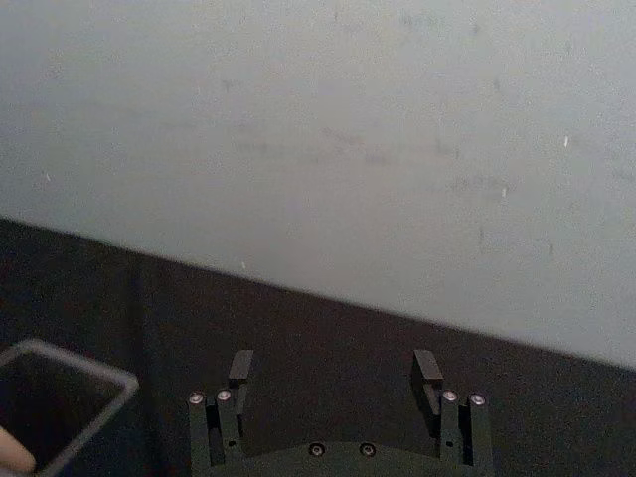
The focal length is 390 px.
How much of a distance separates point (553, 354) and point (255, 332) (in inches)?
11.47

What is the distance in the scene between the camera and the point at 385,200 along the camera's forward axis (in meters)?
0.391

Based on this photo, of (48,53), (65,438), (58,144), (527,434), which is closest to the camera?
(65,438)

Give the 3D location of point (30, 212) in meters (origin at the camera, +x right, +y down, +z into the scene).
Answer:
(-0.404, -0.038, 0.549)

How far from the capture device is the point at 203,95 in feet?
1.327

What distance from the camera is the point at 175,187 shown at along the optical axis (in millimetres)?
459

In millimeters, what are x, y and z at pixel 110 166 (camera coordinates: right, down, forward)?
(-250, -88, 475)

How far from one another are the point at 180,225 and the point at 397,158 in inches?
10.75

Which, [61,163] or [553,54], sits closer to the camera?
[553,54]

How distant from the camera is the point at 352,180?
39.3 centimetres

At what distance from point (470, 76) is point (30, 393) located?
1.202 feet

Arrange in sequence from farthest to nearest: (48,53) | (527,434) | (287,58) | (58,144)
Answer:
(58,144) > (48,53) > (287,58) > (527,434)

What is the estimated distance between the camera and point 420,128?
35.5 centimetres

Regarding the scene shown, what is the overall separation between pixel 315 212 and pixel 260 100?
12.6cm

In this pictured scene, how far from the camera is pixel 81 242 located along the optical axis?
1.679ft

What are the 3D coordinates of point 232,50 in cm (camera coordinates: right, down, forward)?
(-8.1, -18.3, 37.7)

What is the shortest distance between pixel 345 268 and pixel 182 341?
18.4cm

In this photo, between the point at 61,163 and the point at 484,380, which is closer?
the point at 484,380

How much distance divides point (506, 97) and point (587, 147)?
7.9 centimetres

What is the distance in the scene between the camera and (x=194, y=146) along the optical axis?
0.431 m

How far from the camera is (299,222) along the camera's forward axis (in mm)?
429

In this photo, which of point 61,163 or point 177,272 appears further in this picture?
point 61,163

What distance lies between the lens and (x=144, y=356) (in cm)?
34.2
